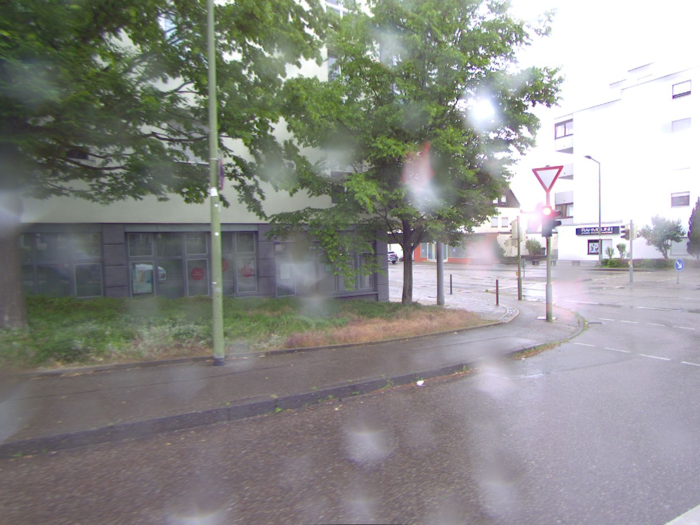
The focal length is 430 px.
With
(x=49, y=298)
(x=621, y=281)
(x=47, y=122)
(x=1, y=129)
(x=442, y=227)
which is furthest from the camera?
(x=621, y=281)

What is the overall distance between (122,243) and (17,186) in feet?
15.9

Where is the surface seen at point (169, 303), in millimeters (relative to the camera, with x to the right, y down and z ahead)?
(-3829, 848, 9246)

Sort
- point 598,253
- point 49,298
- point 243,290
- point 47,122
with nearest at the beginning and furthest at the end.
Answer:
point 47,122 → point 49,298 → point 243,290 → point 598,253

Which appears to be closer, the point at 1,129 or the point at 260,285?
the point at 1,129

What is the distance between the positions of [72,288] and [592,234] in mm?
41285

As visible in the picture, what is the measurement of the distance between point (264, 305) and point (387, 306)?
3196 millimetres

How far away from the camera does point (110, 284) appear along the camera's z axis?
1065cm

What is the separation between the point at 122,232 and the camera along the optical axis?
10.9 m

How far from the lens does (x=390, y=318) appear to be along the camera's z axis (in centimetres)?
899

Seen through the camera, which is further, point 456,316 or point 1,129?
point 456,316

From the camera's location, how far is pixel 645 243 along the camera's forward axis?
117ft

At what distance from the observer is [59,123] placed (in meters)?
5.29

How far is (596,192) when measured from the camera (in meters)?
41.5

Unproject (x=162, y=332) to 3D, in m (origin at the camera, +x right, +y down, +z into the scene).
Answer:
(-2.79, 1.00, 6.47)

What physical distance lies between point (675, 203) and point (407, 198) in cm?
3498

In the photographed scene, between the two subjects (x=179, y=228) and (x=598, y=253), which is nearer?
(x=179, y=228)

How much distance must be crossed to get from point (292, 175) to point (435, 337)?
443cm

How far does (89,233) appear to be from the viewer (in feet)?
34.7

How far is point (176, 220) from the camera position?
37.4 feet

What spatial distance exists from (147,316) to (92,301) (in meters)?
2.03

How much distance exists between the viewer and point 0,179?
5733mm

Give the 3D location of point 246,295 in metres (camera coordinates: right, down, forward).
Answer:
(-2.91, 0.88, 12.22)
